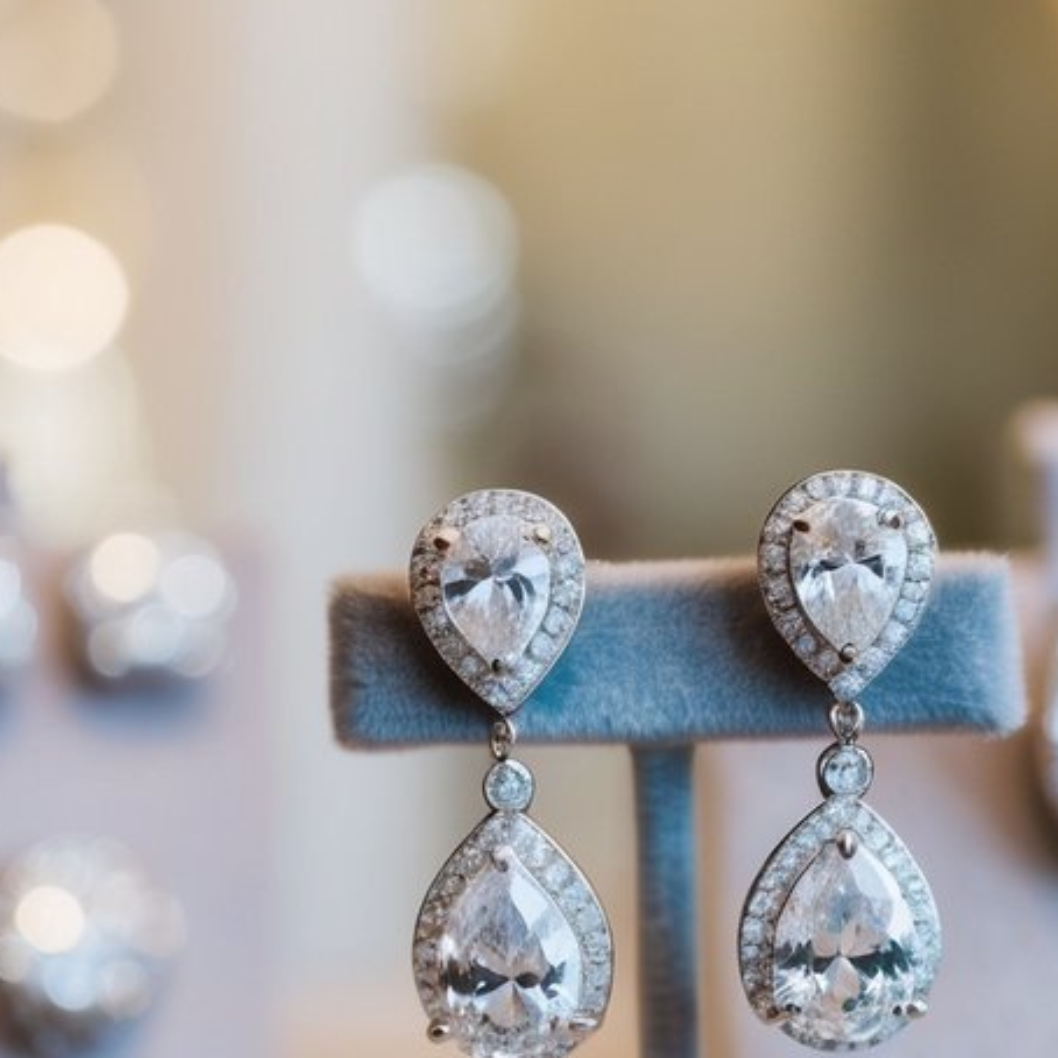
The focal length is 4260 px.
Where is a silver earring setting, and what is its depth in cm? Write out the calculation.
Pixel: (842, 851)
Opposite edges: (835, 1049), (847, 471)
Span in the image = sqrt((847 - 835)^2 + (1049 - 471)^2) = 578 px
True span: about 3.2 cm
Distance from the camera = focal length * true span / span in the image = 4260 * 3.2 / 578 = 23.6 cm
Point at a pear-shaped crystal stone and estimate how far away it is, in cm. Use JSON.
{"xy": [506, 965], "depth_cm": 23.4}
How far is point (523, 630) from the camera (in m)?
0.23
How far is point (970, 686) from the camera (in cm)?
23.7
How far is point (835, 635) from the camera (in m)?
0.23
